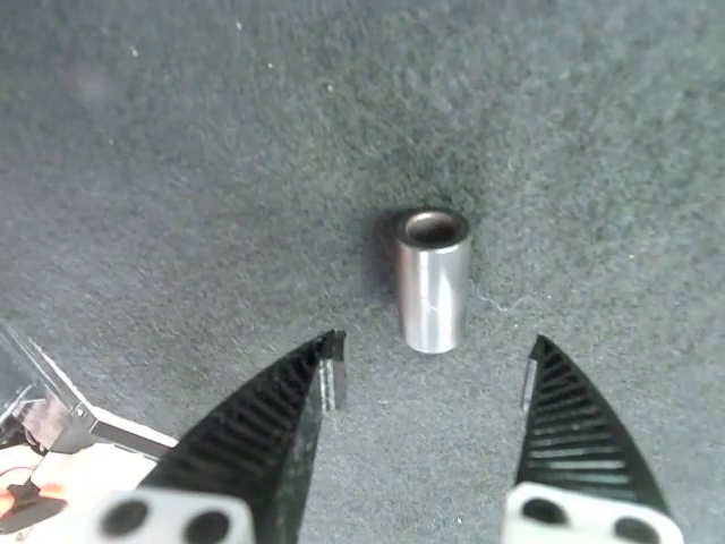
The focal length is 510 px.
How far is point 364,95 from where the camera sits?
0.120m

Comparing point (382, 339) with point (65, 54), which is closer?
point (65, 54)

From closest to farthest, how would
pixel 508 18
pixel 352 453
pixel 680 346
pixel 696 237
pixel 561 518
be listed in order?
pixel 561 518
pixel 508 18
pixel 696 237
pixel 680 346
pixel 352 453

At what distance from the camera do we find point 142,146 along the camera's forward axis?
0.136 metres

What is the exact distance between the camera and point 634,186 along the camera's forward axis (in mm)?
125

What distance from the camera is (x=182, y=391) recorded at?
0.650 ft

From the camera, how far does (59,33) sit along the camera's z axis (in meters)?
0.120

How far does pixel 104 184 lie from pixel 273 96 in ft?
0.188

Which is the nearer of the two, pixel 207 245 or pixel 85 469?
pixel 207 245

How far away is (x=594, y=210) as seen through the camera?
0.428ft

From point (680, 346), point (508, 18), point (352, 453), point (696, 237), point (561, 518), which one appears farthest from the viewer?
point (352, 453)

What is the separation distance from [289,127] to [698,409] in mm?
156

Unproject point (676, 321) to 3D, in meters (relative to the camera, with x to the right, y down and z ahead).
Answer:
(0.091, 0.016, 0.147)

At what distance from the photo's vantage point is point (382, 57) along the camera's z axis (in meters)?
0.114

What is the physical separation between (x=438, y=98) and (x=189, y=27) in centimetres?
5.8

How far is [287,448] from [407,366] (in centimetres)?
8.5

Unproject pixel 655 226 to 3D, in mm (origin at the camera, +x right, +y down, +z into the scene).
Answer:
(75, -10, 131)

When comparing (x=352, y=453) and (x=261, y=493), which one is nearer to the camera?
(x=261, y=493)

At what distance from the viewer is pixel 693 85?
0.360 ft

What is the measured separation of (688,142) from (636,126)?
0.50 inches

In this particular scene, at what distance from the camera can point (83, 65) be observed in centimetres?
12.4

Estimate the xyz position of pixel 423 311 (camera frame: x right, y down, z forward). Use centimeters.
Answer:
(1.8, 1.3, 14.2)

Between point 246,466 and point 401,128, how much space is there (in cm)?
8.2
